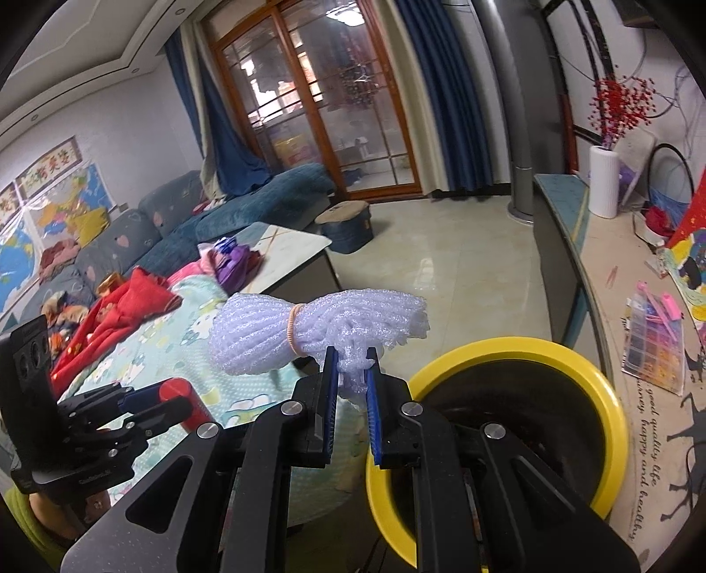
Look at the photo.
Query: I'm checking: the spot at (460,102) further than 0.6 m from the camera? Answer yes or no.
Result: yes
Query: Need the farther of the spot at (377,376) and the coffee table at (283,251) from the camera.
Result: the coffee table at (283,251)
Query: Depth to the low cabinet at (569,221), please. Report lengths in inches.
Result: about 20.9 in
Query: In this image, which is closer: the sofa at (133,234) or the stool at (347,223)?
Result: the stool
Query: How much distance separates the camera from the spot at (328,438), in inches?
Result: about 2.8 in
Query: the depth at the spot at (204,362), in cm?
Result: about 33.5 cm
